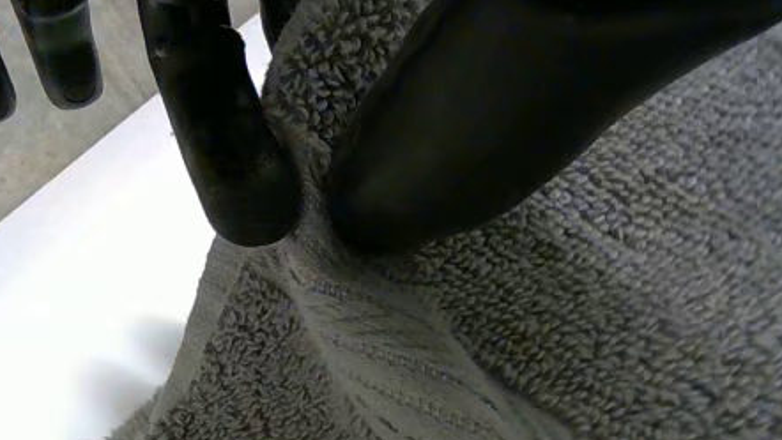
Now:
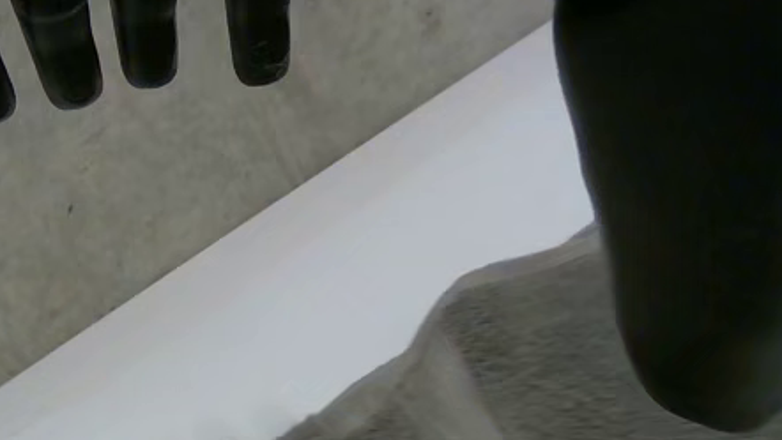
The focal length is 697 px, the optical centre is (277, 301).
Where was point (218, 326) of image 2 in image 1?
[42, 284]
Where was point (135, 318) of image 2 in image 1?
out of view
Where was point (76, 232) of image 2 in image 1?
out of view
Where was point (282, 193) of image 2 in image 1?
[118, 119]
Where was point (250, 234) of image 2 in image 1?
[82, 170]
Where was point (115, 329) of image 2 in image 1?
out of view
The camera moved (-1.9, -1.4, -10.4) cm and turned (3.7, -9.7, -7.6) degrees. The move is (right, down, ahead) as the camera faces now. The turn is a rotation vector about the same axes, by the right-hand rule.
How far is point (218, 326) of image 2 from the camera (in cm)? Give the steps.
In image 1: (42, 284)
Lens distortion: small
With the camera's turn undone = (42, 284) rotated by (-3.7, 9.7, 7.6) degrees = (168, 307)
Parallax in x = 168 - 218 = -50 px
Pixels from centre = 168 - 277 = -109 px
Depth = (focal length * move right - pixels from centre * move ahead) / parallax = (697 * (-1.9) - (-109) * (-10.4)) / (-50) = (-1324.3 - 1133.6) / (-50) = -2457.9 / (-50) = 49.2 cm
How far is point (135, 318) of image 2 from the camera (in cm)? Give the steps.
In image 1: out of view, so can't triangulate
Depth ≈ 60.3 cm
